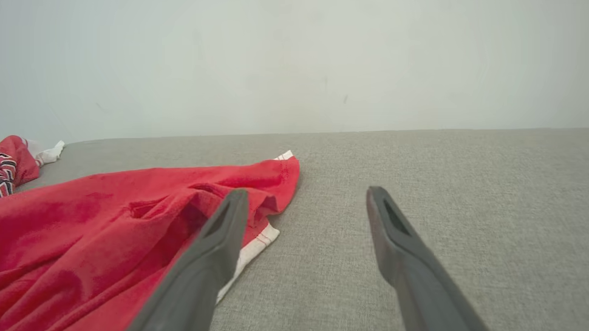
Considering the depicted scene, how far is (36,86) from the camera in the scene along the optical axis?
2.525ft

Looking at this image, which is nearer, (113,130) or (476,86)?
(476,86)

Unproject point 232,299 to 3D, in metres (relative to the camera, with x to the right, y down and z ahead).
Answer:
(-0.040, 0.089, 0.191)

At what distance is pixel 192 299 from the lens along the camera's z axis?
67 millimetres

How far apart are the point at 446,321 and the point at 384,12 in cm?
50.8

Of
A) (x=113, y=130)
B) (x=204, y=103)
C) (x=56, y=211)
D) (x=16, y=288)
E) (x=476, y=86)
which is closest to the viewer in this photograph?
(x=16, y=288)

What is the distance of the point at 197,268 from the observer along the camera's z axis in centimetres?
7.5

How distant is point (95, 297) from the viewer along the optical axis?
7.43 inches

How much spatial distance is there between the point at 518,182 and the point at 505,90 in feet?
0.990

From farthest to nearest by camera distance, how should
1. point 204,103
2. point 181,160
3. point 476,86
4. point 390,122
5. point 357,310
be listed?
point 204,103
point 390,122
point 476,86
point 181,160
point 357,310

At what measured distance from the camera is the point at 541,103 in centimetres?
45.1

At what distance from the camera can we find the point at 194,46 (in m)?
0.597

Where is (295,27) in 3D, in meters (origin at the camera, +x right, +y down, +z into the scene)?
(0.004, -0.236, 0.524)

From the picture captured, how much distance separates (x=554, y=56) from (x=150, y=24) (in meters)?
0.701

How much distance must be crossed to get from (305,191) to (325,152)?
8.7cm

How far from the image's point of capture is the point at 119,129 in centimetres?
75.4

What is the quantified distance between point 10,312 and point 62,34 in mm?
684

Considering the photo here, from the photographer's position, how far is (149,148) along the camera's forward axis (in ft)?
1.517

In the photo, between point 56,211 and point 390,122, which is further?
point 390,122

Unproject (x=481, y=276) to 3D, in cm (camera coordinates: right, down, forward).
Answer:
(11.8, 7.0, 17.0)

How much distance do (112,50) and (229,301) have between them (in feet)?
2.167

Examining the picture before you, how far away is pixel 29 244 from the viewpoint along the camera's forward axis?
0.784 ft

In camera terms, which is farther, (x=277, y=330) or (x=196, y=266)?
(x=277, y=330)
